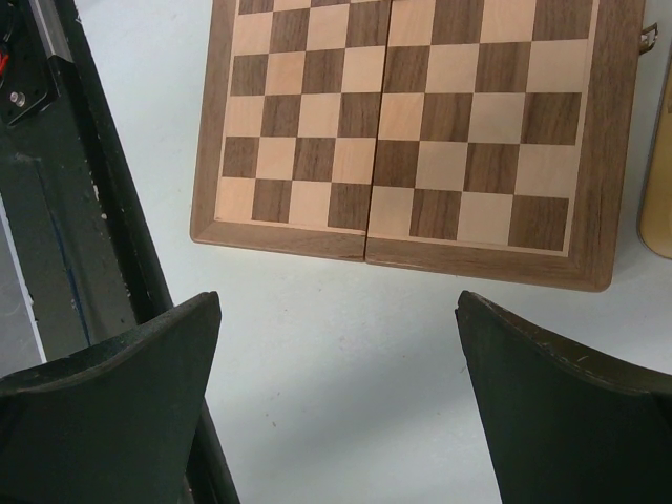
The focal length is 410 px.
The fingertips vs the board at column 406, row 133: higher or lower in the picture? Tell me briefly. The fingertips are lower in the picture.
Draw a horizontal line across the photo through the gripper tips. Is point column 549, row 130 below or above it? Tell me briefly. In the photo, point column 549, row 130 is above the gripper tips.
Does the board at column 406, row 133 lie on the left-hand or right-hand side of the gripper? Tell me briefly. Hmm, right.
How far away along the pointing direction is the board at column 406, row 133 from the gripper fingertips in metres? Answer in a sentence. The board at column 406, row 133 is 0.143 metres ahead.
